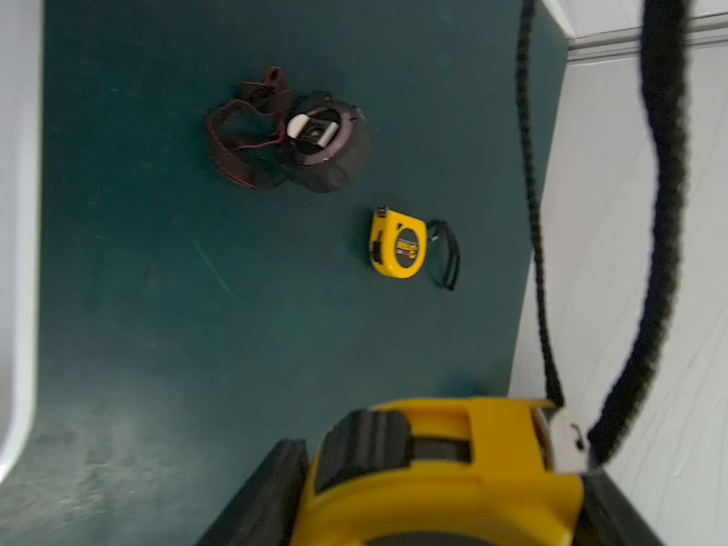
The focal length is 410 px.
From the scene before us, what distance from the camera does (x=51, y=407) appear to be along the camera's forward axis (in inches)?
9.77

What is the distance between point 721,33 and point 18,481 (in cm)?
77.9

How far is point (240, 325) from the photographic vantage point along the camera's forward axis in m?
0.307

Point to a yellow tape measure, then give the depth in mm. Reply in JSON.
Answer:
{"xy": [440, 513], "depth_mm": 71}

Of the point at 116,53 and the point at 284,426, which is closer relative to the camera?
the point at 116,53

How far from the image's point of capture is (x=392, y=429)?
0.080m

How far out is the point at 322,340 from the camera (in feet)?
1.164

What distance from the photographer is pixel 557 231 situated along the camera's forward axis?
0.577m

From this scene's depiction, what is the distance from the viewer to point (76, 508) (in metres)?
0.266

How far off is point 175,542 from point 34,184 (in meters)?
0.234

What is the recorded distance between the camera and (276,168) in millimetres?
297

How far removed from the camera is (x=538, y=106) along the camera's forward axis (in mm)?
531

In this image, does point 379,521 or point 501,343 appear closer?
point 379,521

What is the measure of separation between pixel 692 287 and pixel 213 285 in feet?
1.815

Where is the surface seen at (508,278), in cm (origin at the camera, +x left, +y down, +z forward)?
(-20.1, 0.6, 54.7)

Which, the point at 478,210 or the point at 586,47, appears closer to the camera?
the point at 478,210

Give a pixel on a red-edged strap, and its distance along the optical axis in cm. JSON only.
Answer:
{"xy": [232, 163], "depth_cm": 27.2}

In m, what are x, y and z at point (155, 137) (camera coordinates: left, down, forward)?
(0.115, -0.073, 0.251)

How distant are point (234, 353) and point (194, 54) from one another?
0.591 ft
